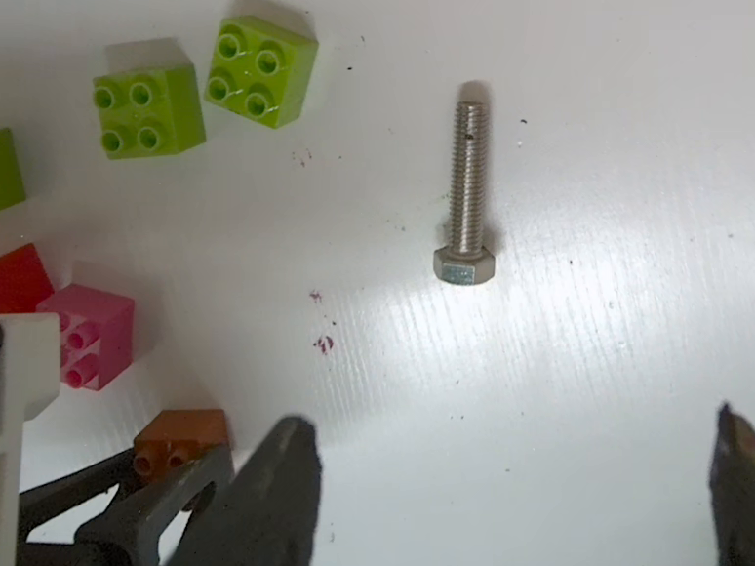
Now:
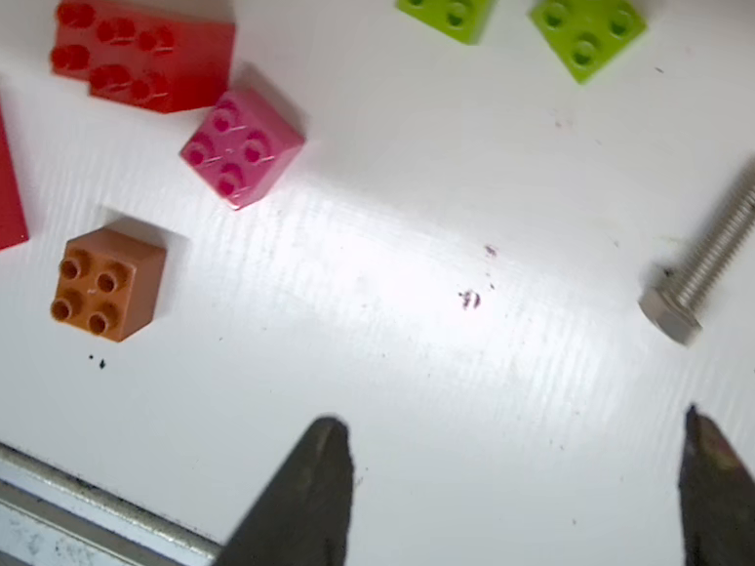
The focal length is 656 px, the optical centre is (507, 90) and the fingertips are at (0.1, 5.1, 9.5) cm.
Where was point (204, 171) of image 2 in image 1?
[68, 378]
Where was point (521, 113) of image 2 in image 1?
[270, 172]
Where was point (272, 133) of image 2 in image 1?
[98, 313]
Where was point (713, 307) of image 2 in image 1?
[500, 230]
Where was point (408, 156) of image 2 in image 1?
[216, 259]
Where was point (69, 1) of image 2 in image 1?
out of view
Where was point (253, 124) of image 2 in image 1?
[79, 317]
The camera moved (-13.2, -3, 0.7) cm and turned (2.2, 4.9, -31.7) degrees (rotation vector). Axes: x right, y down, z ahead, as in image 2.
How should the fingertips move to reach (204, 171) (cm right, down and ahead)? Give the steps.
Same point in image 1: (68, 378)
Lens distortion: small
With the camera's turn undone = (68, 378) rotated by (-2.2, -4.9, 31.7) degrees = (-125, 114)
Shift in x = -125 - 204 = -329 px
Pixels from centre = -125 - 507 = -632 px
Depth = (focal length * move right - pixels from centre * move ahead) / shift = (656 * (-13.2) - (-632) * 0.7) / (-329) = (-8659.2 - (-442.4)) / (-329) = -8216.8 / (-329) = 25.0 cm
Right of the camera: about -11.6 cm
Down from the camera: about 2.9 cm
From the fingertips = (right, down, depth) - fingertips = (-11.6, 2.9, 25.0) - (0.1, 5.1, 9.5) = (-11.7, -2.2, 15.5) cm
Between the fingers? no
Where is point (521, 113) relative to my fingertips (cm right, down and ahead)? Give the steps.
Same point in image 1: (270, 172)
Lens distortion: small
With the camera's turn undone = (270, 172) rotated by (-2.2, -4.9, 31.7) degrees = (192, 42)
Shift in x = 192 - 521 = -329 px
Pixels from centre = 192 - 507 = -315 px
Depth = (focal length * move right - pixels from centre * move ahead) / shift = (656 * (-13.2) - (-315) * 0.7) / (-329) = (-8659.2 - (-220.5)) / (-329) = -8438.7 / (-329) = 25.6 cm
Right of the camera = (x - centre x) * depth / focal length = (521 - 507) * 25.6 / 656 = 0.5 cm
Down from the camera = (y - centre y) * depth / focal length = (113 - 90) * 25.6 / 656 = 0.9 cm
From the fingertips = (right, down, depth) - fingertips = (0.5, 0.9, 25.6) - (0.1, 5.1, 9.5) = (0.4, -4.2, 16.1) cm
Between the fingers? no
